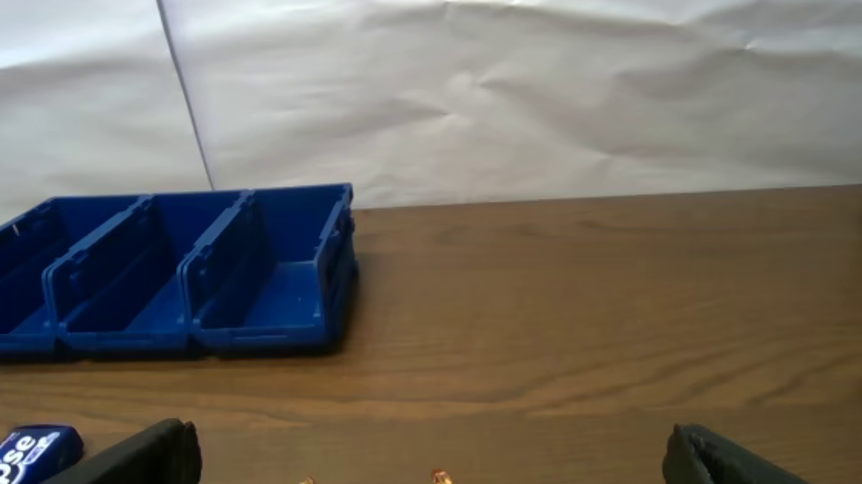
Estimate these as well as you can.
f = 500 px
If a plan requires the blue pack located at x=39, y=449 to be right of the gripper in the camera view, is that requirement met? no
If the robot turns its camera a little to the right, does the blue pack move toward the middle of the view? no
